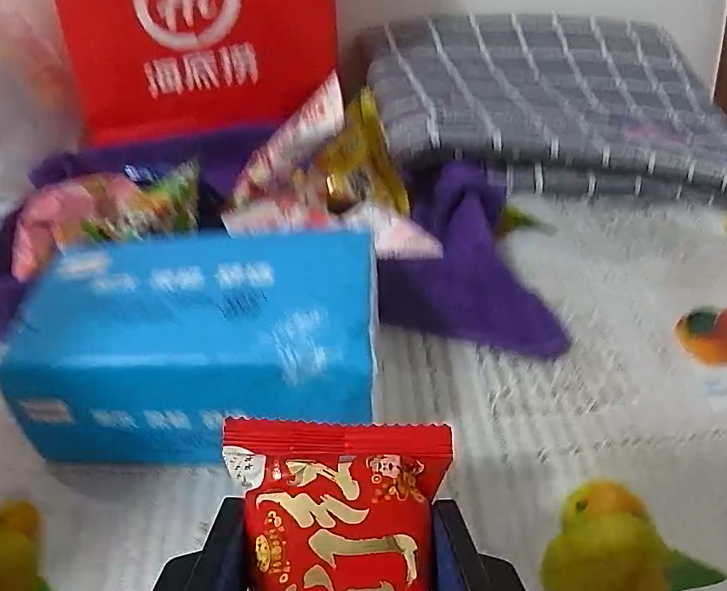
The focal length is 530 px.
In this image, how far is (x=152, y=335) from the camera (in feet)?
0.57

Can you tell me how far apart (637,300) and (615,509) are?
14.4cm

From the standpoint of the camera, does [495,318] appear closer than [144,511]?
No

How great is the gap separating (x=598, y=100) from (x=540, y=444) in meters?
0.36

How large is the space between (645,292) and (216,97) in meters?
0.35

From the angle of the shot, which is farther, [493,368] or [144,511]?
[493,368]

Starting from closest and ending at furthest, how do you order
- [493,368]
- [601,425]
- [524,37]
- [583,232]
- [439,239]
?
[601,425]
[493,368]
[439,239]
[583,232]
[524,37]

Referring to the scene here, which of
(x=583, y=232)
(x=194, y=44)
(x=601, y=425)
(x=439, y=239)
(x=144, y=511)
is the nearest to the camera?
(x=144, y=511)

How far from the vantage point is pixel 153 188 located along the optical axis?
291 millimetres

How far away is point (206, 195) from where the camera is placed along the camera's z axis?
1.127 ft

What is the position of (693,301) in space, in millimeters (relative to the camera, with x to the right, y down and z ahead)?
(200, -4, 274)

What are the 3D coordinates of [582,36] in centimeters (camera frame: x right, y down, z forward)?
(22.1, -27.2, 45.6)

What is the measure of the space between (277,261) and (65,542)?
0.14 metres

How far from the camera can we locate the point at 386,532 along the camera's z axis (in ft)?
0.32

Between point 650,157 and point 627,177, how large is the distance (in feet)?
0.08

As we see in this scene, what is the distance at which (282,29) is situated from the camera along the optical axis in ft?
1.23

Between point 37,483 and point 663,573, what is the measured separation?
0.26 metres

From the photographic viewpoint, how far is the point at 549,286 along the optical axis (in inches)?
11.24

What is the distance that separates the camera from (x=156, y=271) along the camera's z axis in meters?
0.20

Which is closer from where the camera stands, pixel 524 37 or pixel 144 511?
pixel 144 511

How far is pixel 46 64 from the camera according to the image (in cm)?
39.6

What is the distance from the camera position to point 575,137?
1.152 ft

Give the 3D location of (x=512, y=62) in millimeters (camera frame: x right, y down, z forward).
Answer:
(140, -223, 448)
